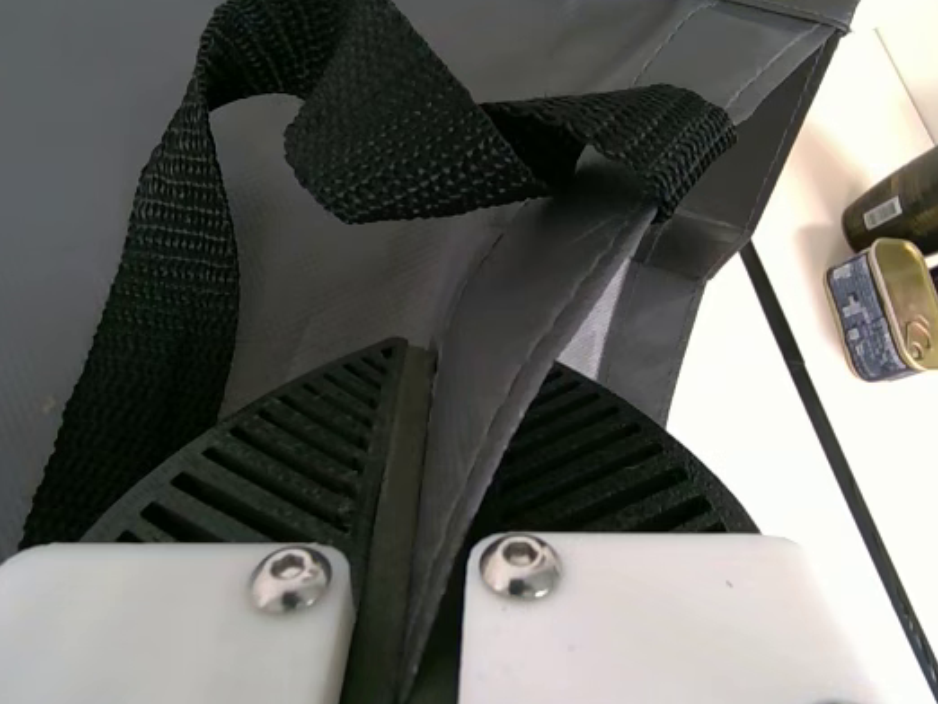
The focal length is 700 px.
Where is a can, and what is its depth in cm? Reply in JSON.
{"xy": [884, 302], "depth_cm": 49.4}
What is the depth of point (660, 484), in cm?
9.3
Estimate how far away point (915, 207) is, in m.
0.513
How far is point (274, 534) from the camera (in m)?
0.087
